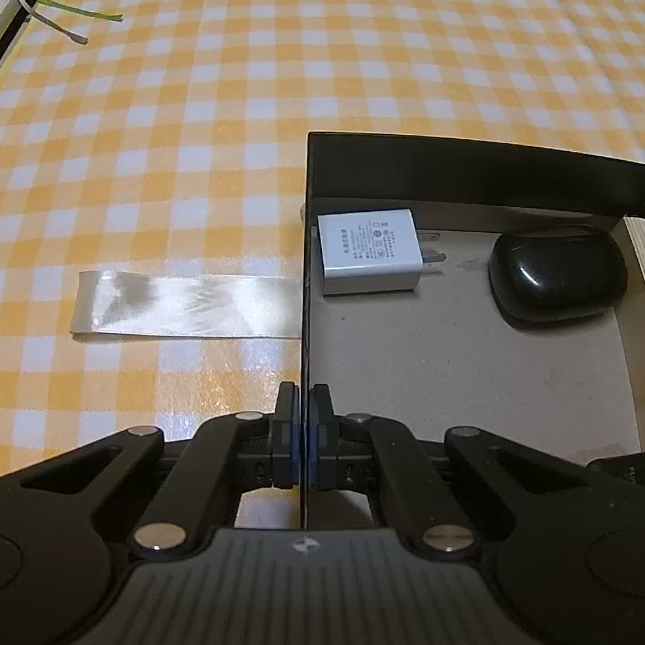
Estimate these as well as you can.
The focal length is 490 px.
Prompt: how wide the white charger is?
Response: Around 4.7 centimetres

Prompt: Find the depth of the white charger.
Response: Around 22.7 centimetres

